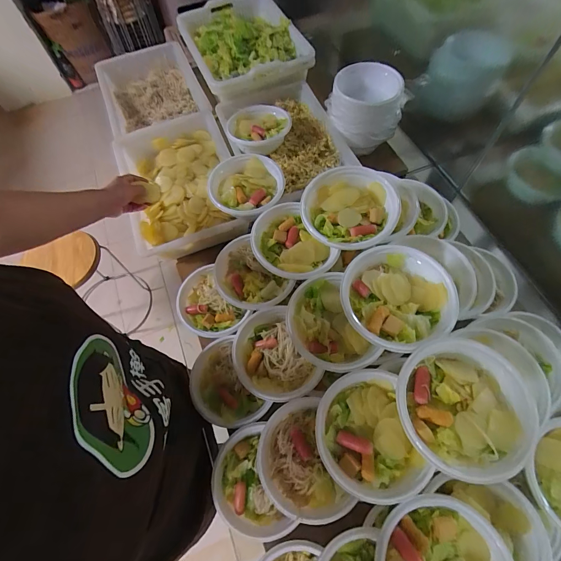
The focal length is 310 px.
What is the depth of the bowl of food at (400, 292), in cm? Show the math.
Edge pixels: (341, 299), (458, 299)
Physical size ≈ 18.5 cm
Size in the image = 458 − 341 = 117 px
Depth = focal length × physical size / size in the image = 310 × 18.5 / 117 = 49.0 cm
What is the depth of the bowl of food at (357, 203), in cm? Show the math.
Edge pixels: (300, 208), (401, 208)
Physical size ≈ 18.2 cm
Size in the image = 401 − 300 = 101 px
Depth = focal length × physical size / size in the image = 310 × 18.2 / 101 = 55.9 cm
